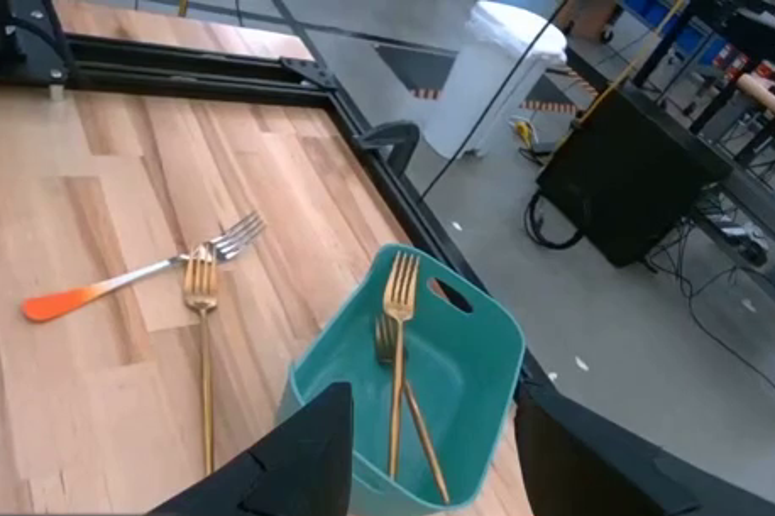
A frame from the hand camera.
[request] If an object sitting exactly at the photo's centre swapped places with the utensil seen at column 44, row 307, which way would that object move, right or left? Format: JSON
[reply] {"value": "left"}
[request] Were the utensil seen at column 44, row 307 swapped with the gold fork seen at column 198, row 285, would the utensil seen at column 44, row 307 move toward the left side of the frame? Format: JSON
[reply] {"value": "no"}
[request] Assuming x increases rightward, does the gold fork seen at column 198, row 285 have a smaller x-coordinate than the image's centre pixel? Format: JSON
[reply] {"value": "yes"}
